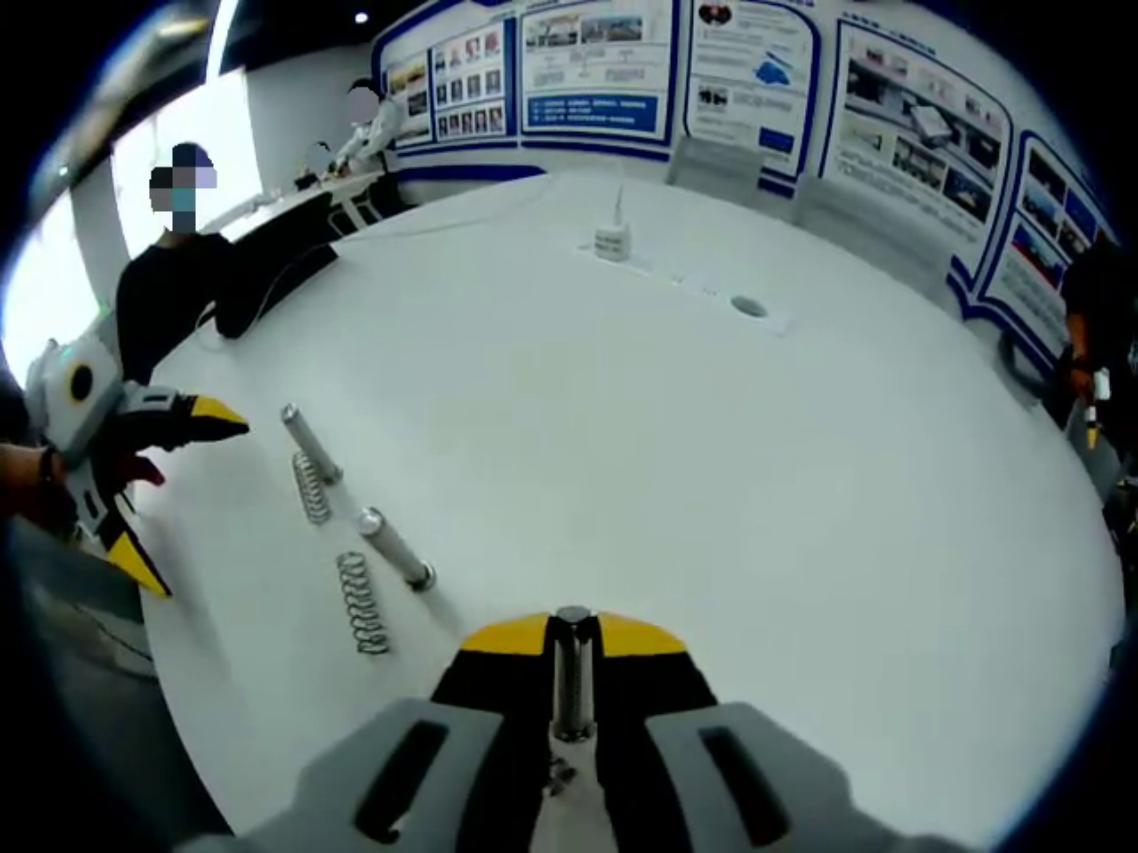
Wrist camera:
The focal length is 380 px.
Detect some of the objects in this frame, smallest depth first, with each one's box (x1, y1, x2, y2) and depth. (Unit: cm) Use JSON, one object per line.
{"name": "metal coil spring", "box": [336, 551, 389, 656], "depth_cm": 14.1}
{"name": "metal coil spring", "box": [292, 451, 331, 524], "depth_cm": 18.3}
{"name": "white power adapter", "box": [594, 181, 631, 263], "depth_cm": 37.3}
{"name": "gray chair", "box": [667, 135, 765, 210], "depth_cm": 130.5}
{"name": "gray chair", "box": [327, 206, 357, 238], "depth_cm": 156.0}
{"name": "gray chair", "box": [350, 190, 384, 226], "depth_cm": 162.6}

